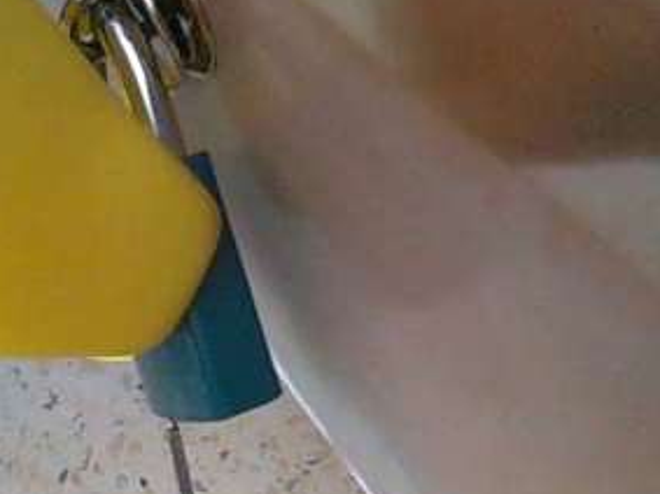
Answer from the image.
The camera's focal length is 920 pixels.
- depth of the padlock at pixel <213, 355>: 8.6 centimeters.
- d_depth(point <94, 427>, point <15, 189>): 11.1 centimeters.
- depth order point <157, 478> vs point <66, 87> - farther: Point <157, 478>.
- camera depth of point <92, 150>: 6.8 centimeters.
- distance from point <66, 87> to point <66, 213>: 0.9 centimeters.
